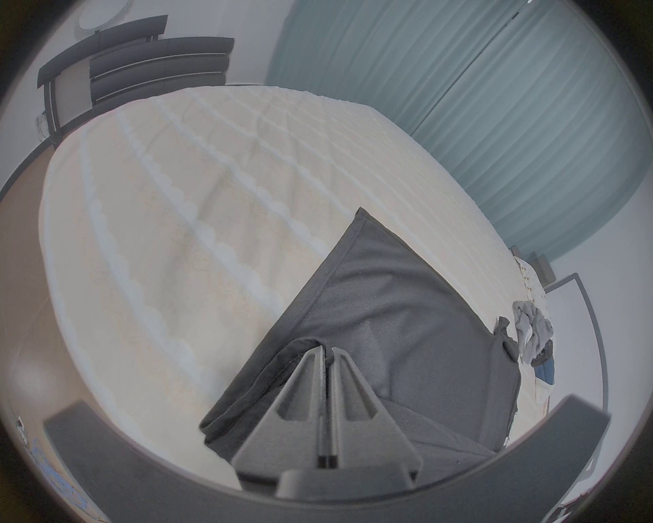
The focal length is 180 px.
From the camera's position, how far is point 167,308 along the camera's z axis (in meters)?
0.099

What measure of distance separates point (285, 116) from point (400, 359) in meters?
0.465

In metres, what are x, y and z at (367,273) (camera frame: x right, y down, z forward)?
(0.046, 0.013, 0.191)

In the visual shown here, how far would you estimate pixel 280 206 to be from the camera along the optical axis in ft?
0.613

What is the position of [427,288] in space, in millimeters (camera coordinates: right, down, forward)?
(136, 36, 216)

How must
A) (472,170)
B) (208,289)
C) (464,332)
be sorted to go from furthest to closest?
(472,170) → (464,332) → (208,289)

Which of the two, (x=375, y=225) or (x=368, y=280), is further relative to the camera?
(x=375, y=225)

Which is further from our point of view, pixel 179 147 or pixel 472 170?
pixel 472 170

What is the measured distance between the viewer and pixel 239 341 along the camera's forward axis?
0.115 meters

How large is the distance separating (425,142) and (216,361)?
165.6 centimetres

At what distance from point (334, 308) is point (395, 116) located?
64.13 inches

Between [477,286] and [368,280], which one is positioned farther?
[477,286]

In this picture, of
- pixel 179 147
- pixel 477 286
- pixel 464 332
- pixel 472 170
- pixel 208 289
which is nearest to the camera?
pixel 208 289

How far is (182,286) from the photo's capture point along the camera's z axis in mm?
111

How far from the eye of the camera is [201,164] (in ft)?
0.538

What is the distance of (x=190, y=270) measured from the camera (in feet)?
0.390

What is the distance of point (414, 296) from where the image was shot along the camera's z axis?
7.93 inches

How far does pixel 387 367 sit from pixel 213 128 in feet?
1.268

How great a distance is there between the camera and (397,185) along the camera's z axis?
354 mm

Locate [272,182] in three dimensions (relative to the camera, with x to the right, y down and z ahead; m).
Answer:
(-0.064, -0.096, 0.198)

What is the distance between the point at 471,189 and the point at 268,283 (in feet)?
5.413

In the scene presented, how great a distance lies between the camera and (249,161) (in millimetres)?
198
